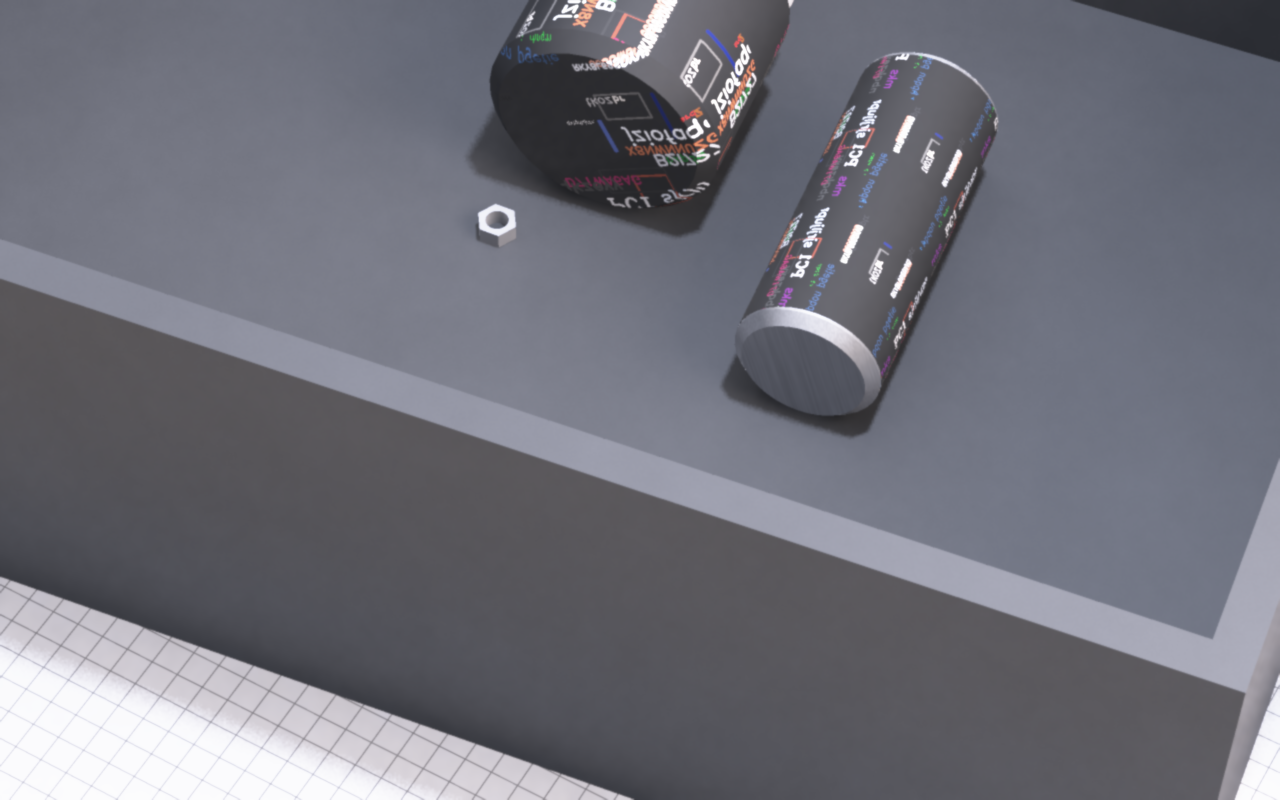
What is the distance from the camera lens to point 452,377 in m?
1.320

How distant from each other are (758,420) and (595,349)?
2.53 inches

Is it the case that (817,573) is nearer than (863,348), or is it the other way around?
(817,573)

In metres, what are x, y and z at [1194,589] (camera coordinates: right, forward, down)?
(0.186, 1.271, 0.064)

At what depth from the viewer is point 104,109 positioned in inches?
54.82

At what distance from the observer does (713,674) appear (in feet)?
3.759

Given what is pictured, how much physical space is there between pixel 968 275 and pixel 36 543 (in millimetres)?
345

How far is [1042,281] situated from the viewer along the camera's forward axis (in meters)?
1.350

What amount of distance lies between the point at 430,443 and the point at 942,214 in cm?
27.8

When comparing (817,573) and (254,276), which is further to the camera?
(254,276)

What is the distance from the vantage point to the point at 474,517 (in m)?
1.130

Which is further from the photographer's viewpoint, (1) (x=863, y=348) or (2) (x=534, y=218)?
(2) (x=534, y=218)

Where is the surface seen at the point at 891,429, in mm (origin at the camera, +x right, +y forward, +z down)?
(87, 1309, 10)

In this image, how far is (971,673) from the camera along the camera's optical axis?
42.99 inches

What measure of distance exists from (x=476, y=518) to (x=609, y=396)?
193mm

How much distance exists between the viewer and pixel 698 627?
1129mm

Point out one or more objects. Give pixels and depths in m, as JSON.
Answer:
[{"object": "nut", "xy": [497, 217], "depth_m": 1.360}]

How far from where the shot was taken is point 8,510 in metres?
1.234
